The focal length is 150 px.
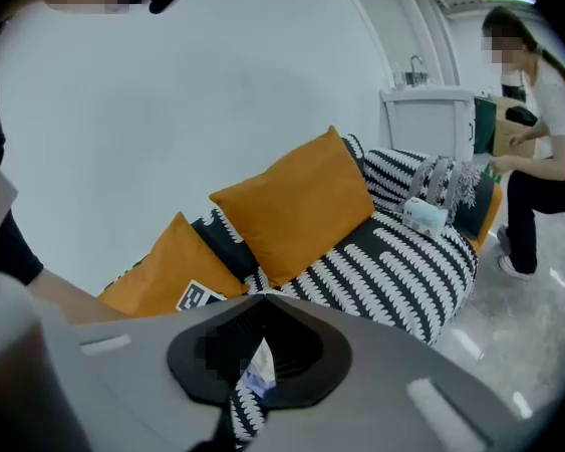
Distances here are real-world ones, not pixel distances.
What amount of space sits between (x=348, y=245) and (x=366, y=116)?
0.74m

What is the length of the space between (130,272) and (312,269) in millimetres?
658

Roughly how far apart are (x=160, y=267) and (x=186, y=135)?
1.511 feet

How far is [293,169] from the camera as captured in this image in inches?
18.61

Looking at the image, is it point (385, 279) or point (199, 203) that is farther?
point (199, 203)

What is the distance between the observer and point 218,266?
0.49 m

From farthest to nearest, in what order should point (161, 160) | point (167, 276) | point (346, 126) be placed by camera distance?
point (346, 126), point (161, 160), point (167, 276)

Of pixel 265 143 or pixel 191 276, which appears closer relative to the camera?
pixel 191 276

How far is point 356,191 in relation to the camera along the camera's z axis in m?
0.54

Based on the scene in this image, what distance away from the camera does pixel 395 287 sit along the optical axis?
0.37 m

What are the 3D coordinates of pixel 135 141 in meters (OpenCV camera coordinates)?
(-0.504, -0.303, 0.349)

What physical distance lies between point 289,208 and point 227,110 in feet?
1.39

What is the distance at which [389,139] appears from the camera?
84.2 cm

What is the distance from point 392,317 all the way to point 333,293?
0.18 m

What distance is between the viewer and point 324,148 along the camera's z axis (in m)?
0.50

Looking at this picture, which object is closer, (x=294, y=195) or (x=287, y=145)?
(x=294, y=195)

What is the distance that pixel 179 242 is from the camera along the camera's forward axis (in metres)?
0.43

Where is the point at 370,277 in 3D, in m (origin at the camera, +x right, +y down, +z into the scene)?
(0.269, 0.154, 0.419)

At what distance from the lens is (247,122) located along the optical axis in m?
0.50

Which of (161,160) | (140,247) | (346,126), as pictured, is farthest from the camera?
(346,126)

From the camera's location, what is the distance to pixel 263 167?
59.6 cm

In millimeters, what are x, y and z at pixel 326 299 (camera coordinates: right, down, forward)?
(134, 218, 421)

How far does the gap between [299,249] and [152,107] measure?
28.13 inches
